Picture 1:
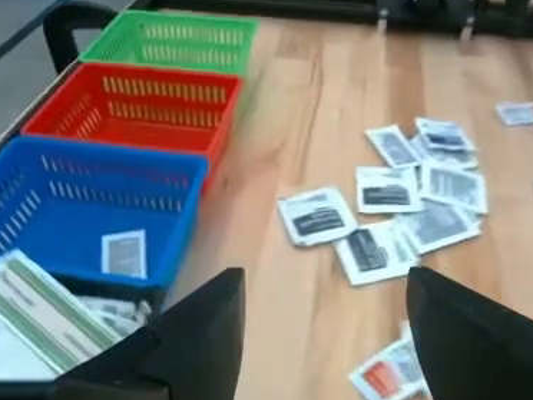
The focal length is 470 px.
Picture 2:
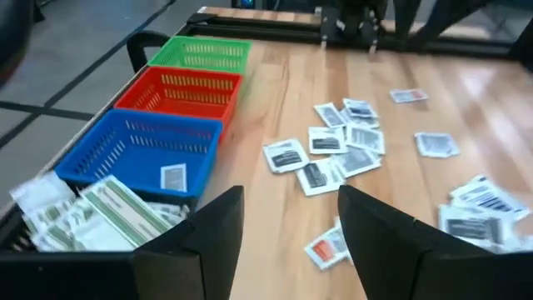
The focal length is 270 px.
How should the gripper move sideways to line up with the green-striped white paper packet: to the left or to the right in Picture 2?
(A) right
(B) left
B
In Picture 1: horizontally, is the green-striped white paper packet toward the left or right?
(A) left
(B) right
A
